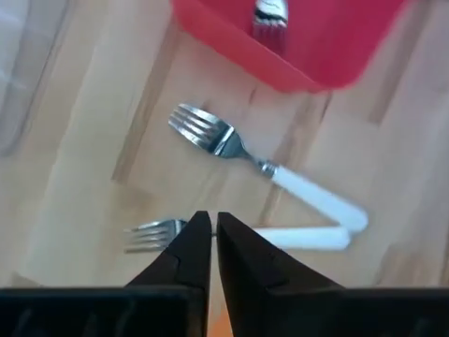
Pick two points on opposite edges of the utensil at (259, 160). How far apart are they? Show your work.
Physical span ≈ 16.7 cm
Endpoints: (173, 112), (367, 221)
Span in pixels = √((367 − 173)² + (221 − 112)²) = 223 px
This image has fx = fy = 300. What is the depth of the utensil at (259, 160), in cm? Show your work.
Distance = focal length × physical span ÷ span in pixels = 300 × 16.7 ÷ 223 = 22.5 cm
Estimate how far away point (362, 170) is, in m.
0.229
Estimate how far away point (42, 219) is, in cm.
22.8
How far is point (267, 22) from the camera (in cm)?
21.5
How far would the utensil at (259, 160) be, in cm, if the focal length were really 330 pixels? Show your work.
Distance = focal length × physical span ÷ span in pixels = 330 × 16.7 ÷ 223 = 24.7 cm
